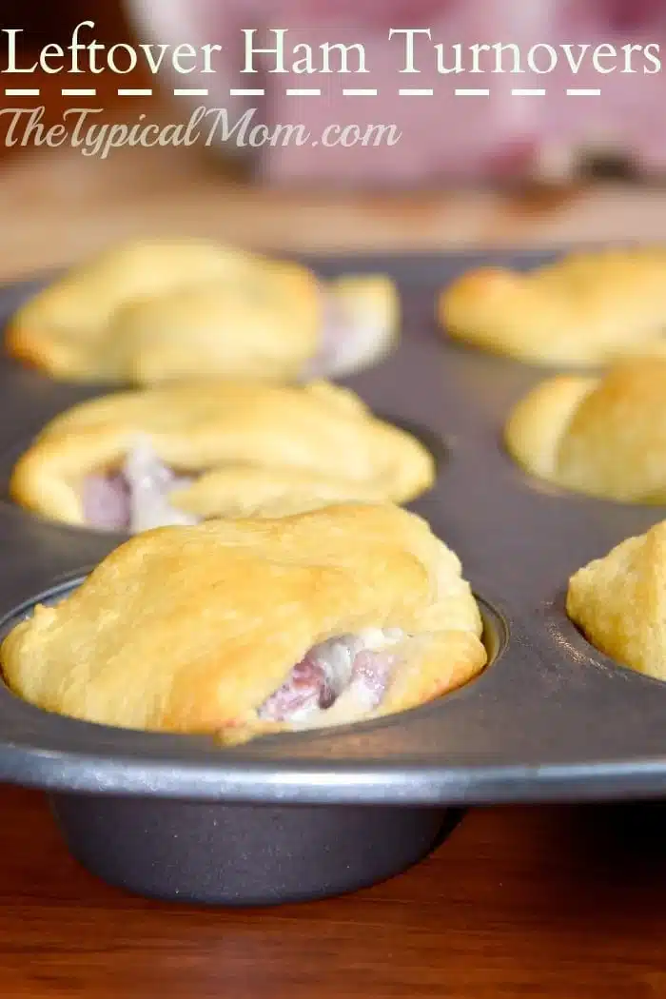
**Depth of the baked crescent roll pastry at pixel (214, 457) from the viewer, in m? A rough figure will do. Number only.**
0.42

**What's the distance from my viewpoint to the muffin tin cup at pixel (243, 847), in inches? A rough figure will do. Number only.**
13

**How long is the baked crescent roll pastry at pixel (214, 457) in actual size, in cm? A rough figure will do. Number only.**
8

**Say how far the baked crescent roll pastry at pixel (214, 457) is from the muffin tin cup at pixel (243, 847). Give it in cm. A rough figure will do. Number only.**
11

